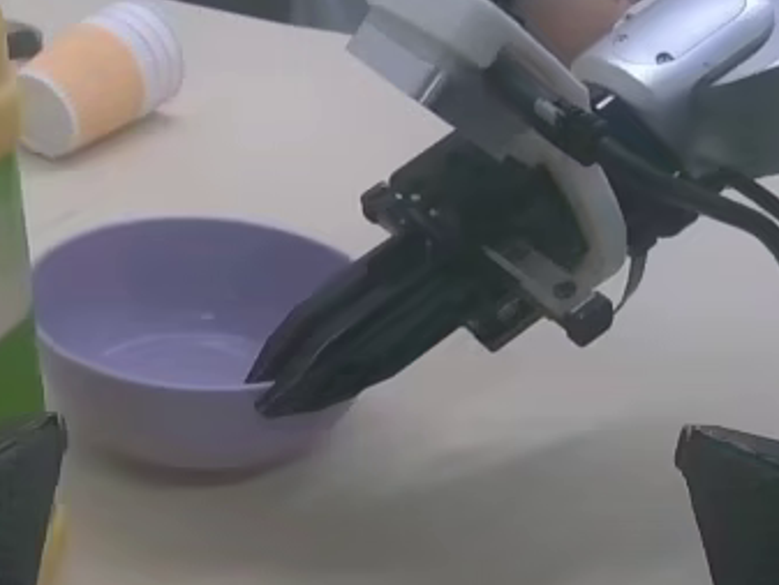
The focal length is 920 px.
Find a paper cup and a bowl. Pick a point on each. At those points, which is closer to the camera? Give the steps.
Paper cup: at (114, 68), depth ≈ 56.3 cm
Bowl: at (156, 310), depth ≈ 37.8 cm
Depths: 37.8 < 56.3
Answer: bowl
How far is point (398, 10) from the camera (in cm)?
23.3
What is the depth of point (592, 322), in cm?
30.8
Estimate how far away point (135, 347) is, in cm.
37.0
